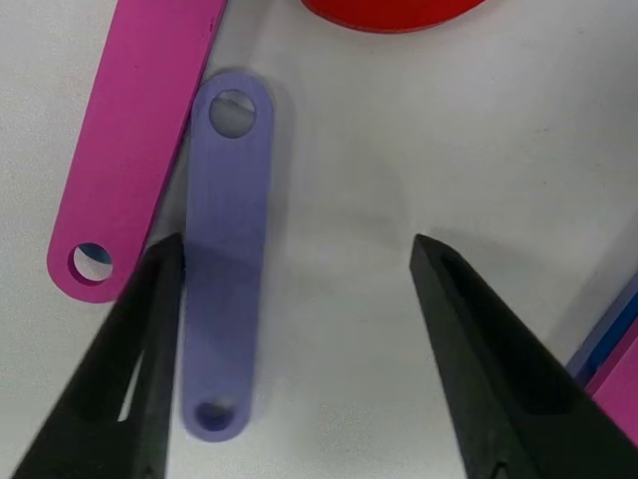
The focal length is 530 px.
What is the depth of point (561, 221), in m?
0.13
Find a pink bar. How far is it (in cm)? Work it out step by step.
Pixel: (168, 11)
Edges: (85, 116), (177, 146)
Apparent size = √((177 − 85)² + (146 − 116)²) = 97 px
Real size ≈ 2.0 cm
Distance = focal length × real size ÷ apparent size = 530 × 2.0 ÷ 97 = 10.9 cm
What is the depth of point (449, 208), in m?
0.13
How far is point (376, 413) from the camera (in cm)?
14.1
